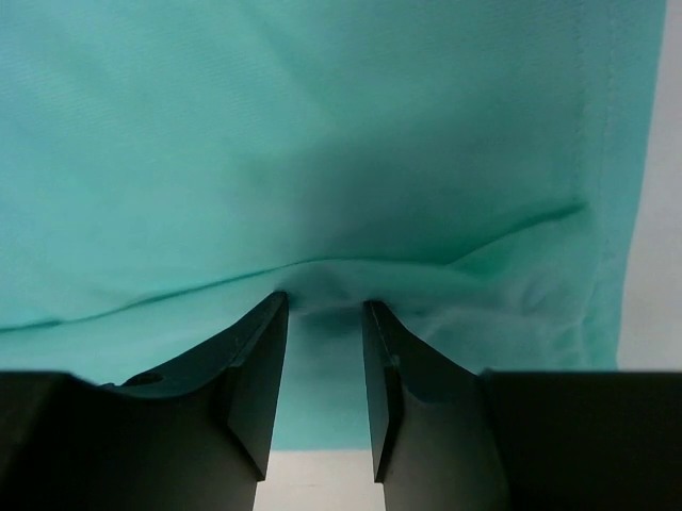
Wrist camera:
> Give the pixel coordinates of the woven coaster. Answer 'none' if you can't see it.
none
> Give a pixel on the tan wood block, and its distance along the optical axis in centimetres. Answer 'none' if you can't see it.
none
